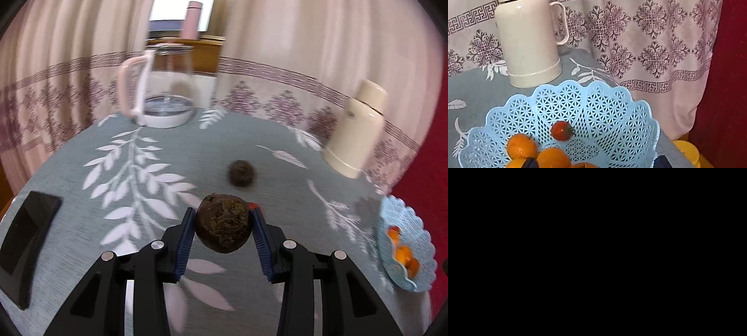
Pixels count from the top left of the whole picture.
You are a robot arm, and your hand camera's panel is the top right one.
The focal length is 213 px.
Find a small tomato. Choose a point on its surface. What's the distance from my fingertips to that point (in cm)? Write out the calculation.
Where the fingertips would meet: at (597, 163), depth: about 12.9 cm
Small tomato: at (561, 131), depth: about 26.6 cm
Forward = object depth - fingertip depth = 26.6 - 12.9 = 13.7 cm
Right of the fingertips: about -4.5 cm
Down from the fingertips: about -0.2 cm
Distance = sqrt(forward^2 + right^2 + down^2) = sqrt(13.7^2 + (-4.5)^2 + (-0.2)^2) = 14.4 cm
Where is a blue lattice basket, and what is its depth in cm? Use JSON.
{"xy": [618, 111], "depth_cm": 26.5}
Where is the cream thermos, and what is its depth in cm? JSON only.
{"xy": [527, 32], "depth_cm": 38.3}
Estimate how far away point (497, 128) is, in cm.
25.8
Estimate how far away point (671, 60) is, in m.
0.81
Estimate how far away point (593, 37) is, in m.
0.65
